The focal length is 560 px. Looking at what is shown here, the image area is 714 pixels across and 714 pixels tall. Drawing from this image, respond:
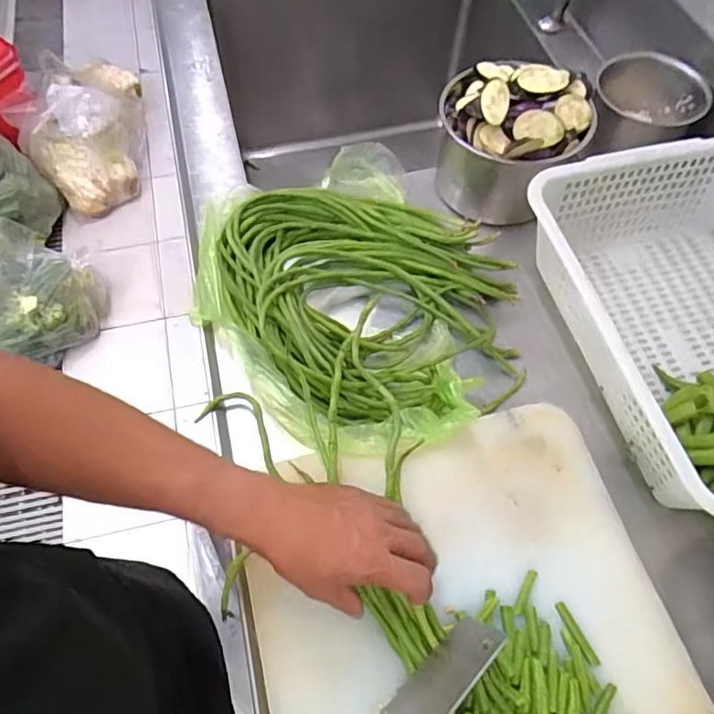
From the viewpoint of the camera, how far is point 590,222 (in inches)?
27.06

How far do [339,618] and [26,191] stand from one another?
5.285ft

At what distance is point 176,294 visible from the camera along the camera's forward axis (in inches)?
66.66

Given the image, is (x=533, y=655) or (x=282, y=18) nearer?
(x=533, y=655)

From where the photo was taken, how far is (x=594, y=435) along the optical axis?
622mm

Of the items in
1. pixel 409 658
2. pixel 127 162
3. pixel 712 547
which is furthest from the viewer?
pixel 127 162

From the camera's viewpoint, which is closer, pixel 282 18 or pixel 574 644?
pixel 574 644

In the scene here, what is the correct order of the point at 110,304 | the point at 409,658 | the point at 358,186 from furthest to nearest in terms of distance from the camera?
1. the point at 110,304
2. the point at 358,186
3. the point at 409,658

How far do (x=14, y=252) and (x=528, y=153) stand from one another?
133.5 centimetres

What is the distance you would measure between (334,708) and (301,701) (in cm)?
2.8

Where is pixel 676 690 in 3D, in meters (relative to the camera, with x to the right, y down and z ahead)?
(0.257, 0.270, 0.461)

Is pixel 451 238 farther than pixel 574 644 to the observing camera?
Yes

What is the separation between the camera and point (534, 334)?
2.144 ft

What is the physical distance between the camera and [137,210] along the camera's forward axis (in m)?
1.798

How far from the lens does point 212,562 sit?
1020 millimetres

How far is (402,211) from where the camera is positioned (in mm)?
690

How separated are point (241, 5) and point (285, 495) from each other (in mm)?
992

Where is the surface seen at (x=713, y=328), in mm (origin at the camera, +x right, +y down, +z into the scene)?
(417, -33, 684)

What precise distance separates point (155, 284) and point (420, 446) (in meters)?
1.377

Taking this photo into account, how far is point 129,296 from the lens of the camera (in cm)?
166.0

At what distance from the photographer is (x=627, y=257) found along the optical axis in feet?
2.334

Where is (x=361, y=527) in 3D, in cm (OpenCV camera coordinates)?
(0.3, 13.0, 42.4)

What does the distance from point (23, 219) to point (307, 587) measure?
5.059 ft
